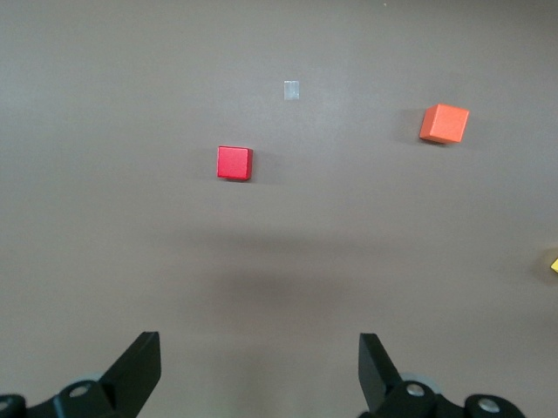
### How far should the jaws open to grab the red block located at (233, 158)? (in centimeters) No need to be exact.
5 centimeters.

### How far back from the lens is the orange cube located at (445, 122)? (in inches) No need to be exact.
20 inches.

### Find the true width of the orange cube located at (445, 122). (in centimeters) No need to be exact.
6 centimeters.

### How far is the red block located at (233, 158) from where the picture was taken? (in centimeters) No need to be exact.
53 centimeters.

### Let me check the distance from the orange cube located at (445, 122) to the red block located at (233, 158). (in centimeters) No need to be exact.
33 centimeters.

